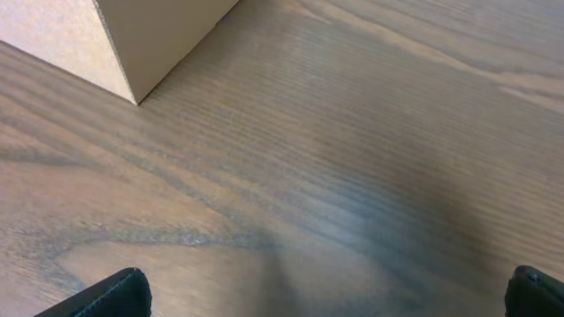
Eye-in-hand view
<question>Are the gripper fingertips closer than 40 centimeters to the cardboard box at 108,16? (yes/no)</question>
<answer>Yes</answer>
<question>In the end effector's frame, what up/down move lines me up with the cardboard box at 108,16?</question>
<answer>Up 6.2 centimeters</answer>
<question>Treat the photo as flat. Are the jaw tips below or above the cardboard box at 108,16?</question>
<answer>Below</answer>
